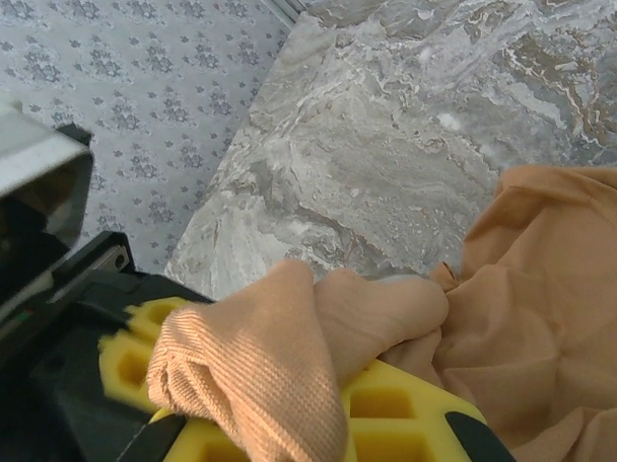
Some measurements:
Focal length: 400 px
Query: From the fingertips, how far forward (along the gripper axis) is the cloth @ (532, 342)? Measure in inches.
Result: 3.8
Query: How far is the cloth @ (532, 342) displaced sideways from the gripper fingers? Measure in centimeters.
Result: 12.3 right
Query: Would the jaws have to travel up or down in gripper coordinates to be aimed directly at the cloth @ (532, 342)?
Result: down
